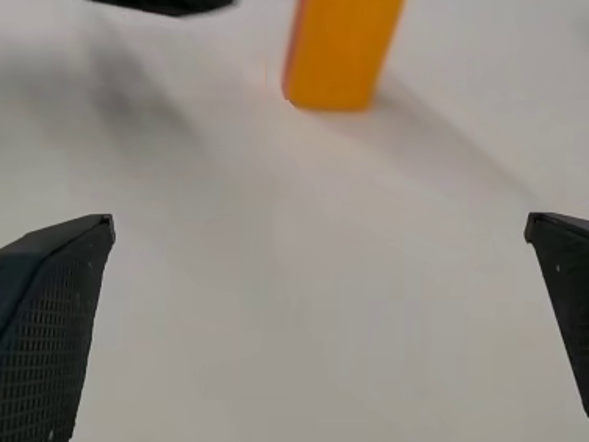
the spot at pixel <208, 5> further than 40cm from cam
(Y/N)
N.
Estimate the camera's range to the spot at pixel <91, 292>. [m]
Its depth is about 0.091m.
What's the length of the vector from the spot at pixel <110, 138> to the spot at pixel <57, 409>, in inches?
About 10.1in, straight-line.
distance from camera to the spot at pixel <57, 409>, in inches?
Approximately 3.1in.
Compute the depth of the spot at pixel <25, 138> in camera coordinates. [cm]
I'd say 30.2cm.
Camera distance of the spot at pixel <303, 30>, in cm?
It's about 34.6cm away.
